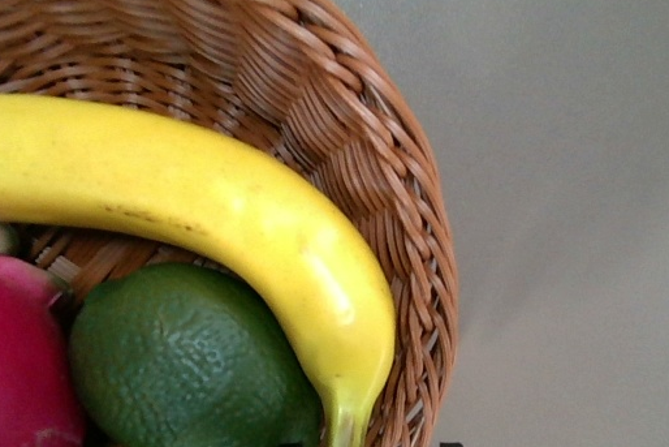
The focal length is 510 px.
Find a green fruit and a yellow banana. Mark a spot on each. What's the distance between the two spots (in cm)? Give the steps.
Green fruit: at (180, 374), depth ≈ 13.4 cm
Yellow banana: at (207, 193), depth ≈ 13.6 cm
Difference in the image plane ≈ 4.9 cm
Depth difference = 13.6 - 13.4 = 0.2 cm
Straight-line distance = √(difference in the image plane² + depth difference²) = √(4.9² + 0.2²) = 4.9 cm
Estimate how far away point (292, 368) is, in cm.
15.0
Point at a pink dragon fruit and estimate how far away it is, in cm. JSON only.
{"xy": [17, 426], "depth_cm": 12.2}
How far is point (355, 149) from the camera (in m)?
0.152
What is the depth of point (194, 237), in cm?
14.0
